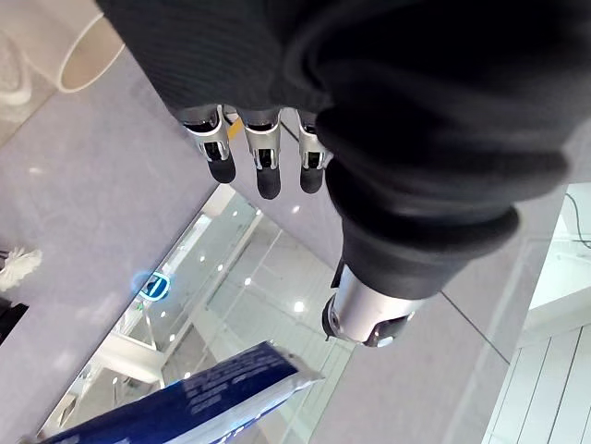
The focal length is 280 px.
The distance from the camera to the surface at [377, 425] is 83.3 centimetres.
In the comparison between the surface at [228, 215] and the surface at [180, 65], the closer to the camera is the surface at [180, 65].
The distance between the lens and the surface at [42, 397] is 45.0 centimetres.
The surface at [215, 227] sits 57.6 centimetres from the camera.
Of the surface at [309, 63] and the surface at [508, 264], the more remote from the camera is the surface at [508, 264].
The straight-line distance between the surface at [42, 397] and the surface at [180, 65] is 62.4 centimetres.
